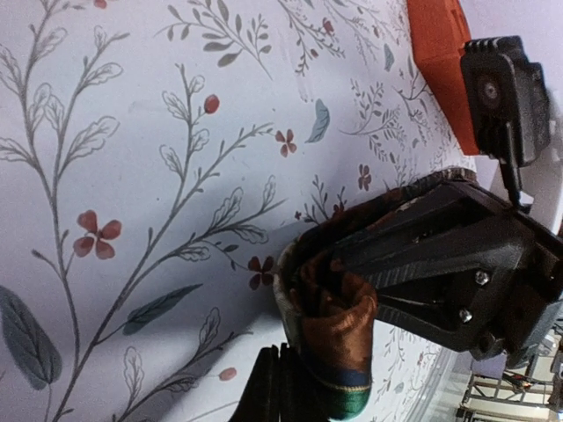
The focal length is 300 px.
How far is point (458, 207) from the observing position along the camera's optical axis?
0.425ft

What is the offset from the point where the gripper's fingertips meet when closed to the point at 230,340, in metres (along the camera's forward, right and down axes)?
(0.008, -0.018, -0.003)

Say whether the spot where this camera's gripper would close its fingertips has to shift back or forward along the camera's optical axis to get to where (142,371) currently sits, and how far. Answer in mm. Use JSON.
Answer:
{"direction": "back", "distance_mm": 17}

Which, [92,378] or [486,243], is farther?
[486,243]

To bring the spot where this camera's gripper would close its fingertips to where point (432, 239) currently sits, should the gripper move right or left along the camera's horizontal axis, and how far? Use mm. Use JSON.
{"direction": "right", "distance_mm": 62}

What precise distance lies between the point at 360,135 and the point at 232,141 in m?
0.095

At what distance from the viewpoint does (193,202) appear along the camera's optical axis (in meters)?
0.094

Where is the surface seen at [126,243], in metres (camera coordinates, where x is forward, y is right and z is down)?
(0.077, -0.043, 0.011)

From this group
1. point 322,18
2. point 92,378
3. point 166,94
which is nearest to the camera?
point 92,378

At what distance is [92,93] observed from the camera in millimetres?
69

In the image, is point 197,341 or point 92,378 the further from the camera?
point 197,341

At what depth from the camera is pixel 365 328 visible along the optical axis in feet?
0.276

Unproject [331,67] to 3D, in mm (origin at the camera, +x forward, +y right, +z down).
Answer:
(153, 29, -78)

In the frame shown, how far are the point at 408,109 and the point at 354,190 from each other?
0.130 metres

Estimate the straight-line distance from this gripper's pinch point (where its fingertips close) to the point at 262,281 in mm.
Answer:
31

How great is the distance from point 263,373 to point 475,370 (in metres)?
0.964

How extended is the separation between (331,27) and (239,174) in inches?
4.61

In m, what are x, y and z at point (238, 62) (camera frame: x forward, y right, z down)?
(0.107, -0.016, -0.056)

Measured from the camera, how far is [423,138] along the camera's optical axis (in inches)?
10.54

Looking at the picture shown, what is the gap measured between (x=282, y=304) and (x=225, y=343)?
0.027 metres

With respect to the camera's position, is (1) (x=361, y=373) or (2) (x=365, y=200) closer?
(1) (x=361, y=373)

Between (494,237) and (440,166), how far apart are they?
0.787ft

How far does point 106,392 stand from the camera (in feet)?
0.221

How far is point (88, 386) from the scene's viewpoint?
0.064 meters

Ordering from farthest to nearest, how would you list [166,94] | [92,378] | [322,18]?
[322,18], [166,94], [92,378]

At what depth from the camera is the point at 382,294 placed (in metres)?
0.123

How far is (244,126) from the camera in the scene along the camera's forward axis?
4.29 inches
